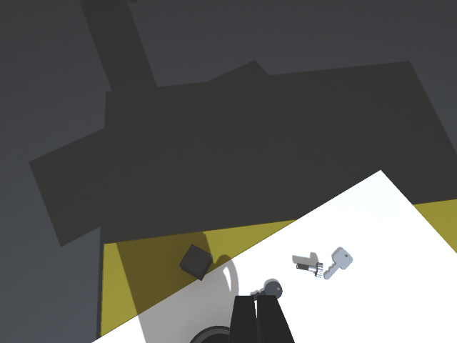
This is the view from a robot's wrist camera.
You're trying to reach the key at column 270, row 290. Move left or right?
Right
What is the depth value of the key at column 270, row 290 in cm?
45.9cm
Does the block at column 196, row 262 appear on the right-hand side relative to the gripper?
No
Would a 66cm advance of the TCP along its approach vector fall short of the block at column 196, row 262?
No
Operator question: is the bolt at column 313, row 269 on the right of the gripper?
Yes
Which horizontal and vertical shift centers the end effector on the surface at column 386, row 337 in cm?
Right: 18.5cm and down: 22.3cm
What is the forward (approach-axis) distance from the jaw tips to the key at column 339, row 262 in cm?
30.6cm
